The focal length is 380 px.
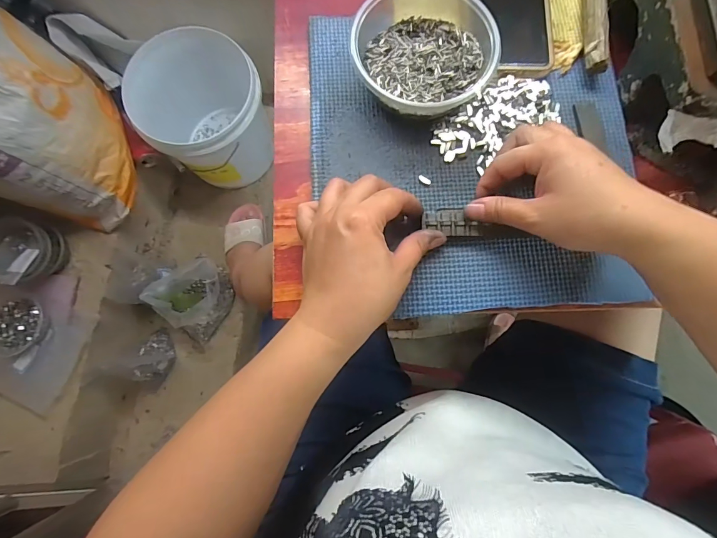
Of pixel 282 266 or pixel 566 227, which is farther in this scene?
pixel 282 266

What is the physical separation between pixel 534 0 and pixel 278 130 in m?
0.264

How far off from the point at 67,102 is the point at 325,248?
0.706 metres

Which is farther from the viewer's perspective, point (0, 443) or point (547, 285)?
point (0, 443)

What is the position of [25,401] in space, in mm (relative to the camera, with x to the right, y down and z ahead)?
(-694, 277, 785)

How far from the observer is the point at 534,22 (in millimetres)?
342

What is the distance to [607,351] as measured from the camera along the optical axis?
1.340ft

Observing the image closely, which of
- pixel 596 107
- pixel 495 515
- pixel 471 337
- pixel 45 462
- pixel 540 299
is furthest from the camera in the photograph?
pixel 471 337

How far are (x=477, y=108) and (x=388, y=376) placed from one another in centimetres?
30.8

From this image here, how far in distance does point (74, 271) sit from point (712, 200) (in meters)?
1.046

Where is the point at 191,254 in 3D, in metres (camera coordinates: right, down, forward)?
(-0.454, -0.040, 1.022)

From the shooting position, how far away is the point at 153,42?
2.771 ft

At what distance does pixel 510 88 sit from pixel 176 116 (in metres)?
0.908

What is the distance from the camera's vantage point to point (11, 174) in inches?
25.67

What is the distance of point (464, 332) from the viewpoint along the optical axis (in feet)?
3.468

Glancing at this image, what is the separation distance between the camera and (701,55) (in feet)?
0.882

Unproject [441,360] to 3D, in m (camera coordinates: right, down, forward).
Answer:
(0.234, 0.259, 1.065)

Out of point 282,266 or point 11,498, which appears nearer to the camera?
point 282,266

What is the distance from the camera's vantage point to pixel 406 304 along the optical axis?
0.297 m

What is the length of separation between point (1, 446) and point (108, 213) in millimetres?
518

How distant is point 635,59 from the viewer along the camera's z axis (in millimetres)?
319

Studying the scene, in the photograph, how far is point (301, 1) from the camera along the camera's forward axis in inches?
14.45

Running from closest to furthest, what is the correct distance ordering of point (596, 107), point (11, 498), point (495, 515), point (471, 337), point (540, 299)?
point (495, 515), point (540, 299), point (596, 107), point (11, 498), point (471, 337)
